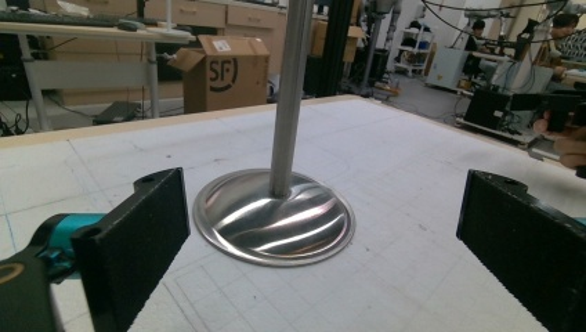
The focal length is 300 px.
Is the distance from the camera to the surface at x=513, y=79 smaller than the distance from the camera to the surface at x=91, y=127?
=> No.
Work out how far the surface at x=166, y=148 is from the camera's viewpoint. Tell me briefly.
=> Estimated at 37.9 cm.
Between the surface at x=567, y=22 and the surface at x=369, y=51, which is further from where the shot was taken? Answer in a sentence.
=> The surface at x=369, y=51 sits farther back.
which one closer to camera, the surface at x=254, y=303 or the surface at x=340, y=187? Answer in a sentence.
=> The closer one is the surface at x=254, y=303.
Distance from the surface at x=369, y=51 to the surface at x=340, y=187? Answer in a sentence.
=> I get 324.1 cm.
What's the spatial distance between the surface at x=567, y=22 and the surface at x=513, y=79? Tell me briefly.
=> Close to 52.8 cm.
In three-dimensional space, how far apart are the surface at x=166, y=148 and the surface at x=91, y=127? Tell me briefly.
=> About 11.7 cm apart.
